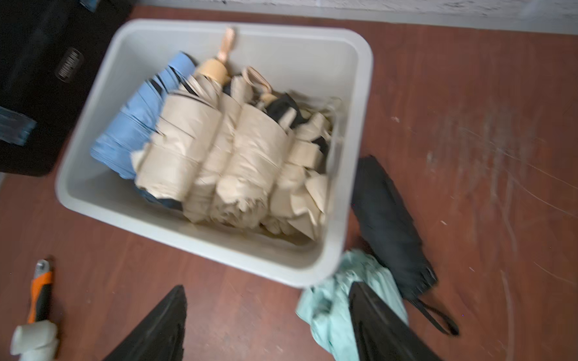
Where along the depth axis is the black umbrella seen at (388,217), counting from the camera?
0.263 meters
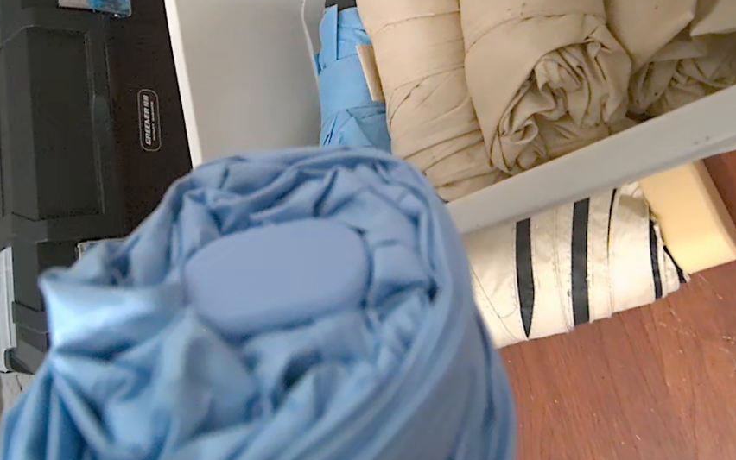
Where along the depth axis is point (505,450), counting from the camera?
0.089 meters
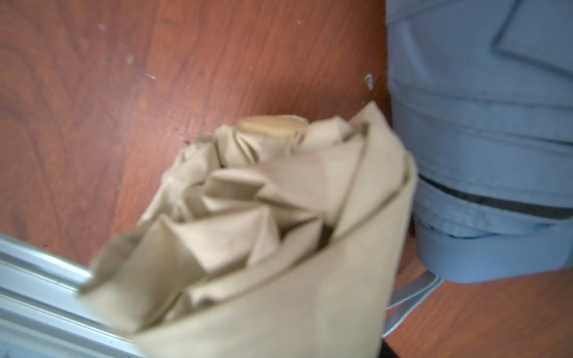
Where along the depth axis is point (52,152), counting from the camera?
0.094 meters
